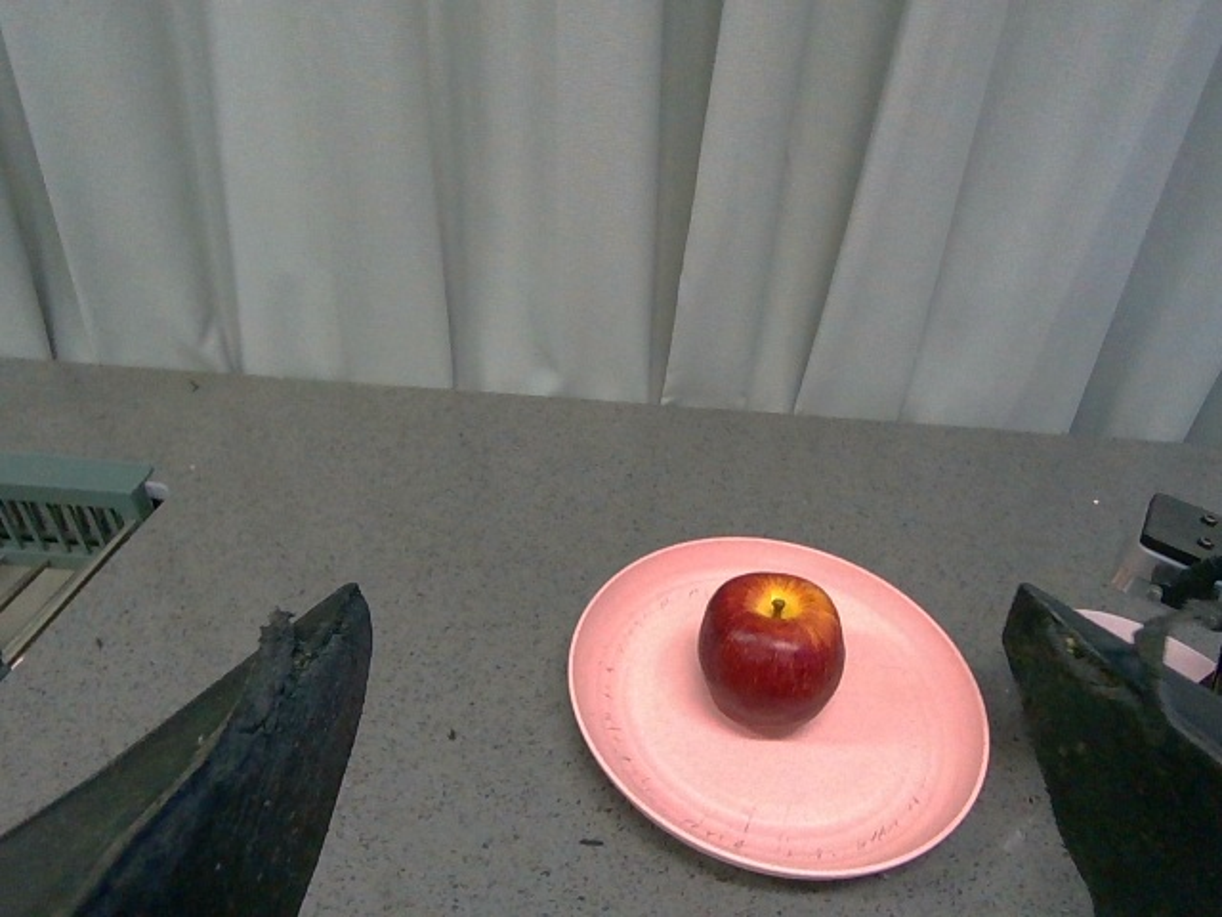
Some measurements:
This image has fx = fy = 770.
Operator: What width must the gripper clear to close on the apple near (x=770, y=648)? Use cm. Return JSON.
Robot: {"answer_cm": 7.4}
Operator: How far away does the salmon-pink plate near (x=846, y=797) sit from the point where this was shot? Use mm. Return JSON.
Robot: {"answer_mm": 386}
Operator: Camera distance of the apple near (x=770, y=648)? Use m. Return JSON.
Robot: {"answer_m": 0.379}
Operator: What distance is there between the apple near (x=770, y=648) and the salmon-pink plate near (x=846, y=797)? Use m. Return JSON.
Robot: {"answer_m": 0.088}
